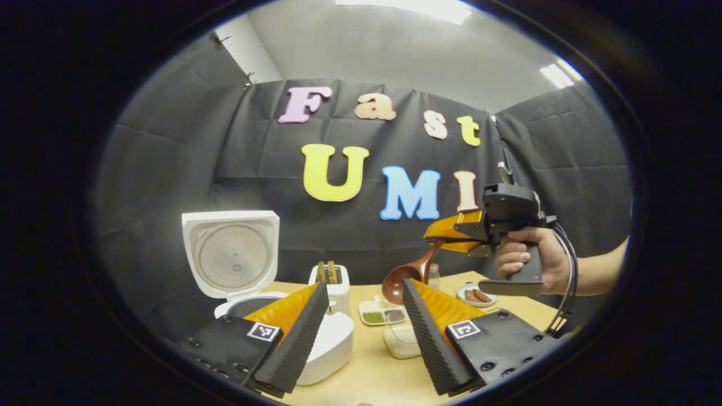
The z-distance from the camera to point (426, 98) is 101.6 cm.
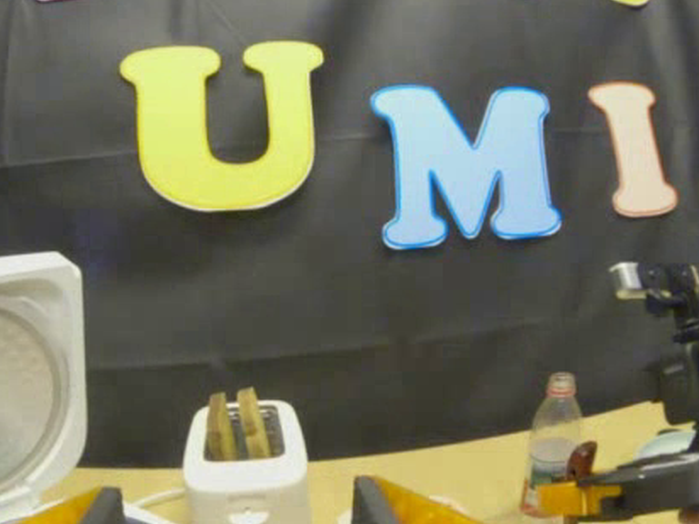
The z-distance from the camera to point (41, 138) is 80.9 cm.
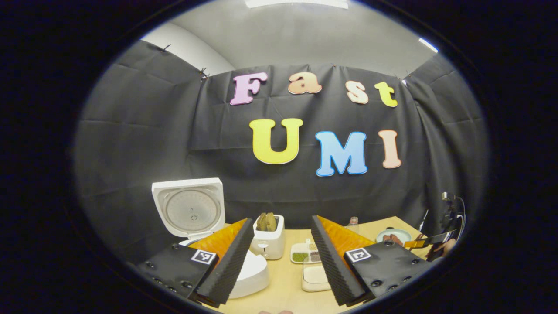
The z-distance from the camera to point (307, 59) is 179.5 cm.
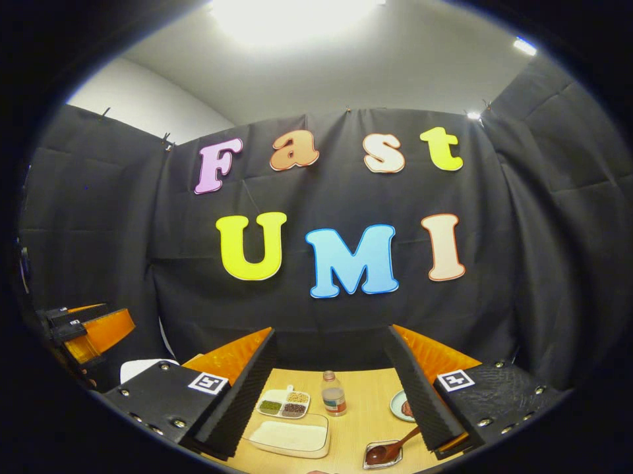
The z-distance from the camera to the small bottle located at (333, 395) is 39.5 cm.
